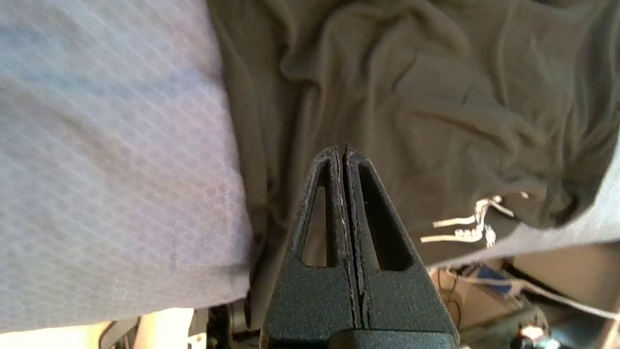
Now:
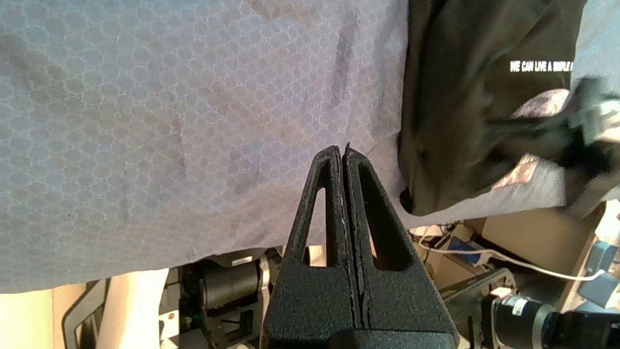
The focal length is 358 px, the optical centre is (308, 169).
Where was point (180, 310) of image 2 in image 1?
[207, 332]
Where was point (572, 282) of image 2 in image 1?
[613, 321]
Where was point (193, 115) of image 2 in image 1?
[235, 179]
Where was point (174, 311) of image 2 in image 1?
[202, 334]
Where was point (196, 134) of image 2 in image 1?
[237, 195]
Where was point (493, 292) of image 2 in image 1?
[523, 331]
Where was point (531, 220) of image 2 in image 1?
[566, 252]
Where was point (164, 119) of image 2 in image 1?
[210, 183]
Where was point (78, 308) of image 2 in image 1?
[113, 329]
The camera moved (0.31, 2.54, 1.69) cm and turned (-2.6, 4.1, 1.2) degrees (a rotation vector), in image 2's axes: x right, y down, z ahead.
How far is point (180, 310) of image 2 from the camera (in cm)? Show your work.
Match in image 1: (207, 332)
Lens distortion: small
With the camera's turn undone = (207, 332) rotated by (2.6, -4.1, -1.2) degrees = (184, 319)
Parallax in y = 319 - 310 = 9 px, too small to triangulate
Estimated depth ≈ 68.5 cm
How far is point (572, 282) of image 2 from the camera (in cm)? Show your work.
Match in image 1: (613, 321)
Lens distortion: small
With the camera's turn undone = (613, 321) rotated by (2.6, -4.1, -1.2) degrees = (569, 289)
Parallax in y = 289 - 282 = 7 px, too small to triangulate
Estimated depth ≈ 116.1 cm
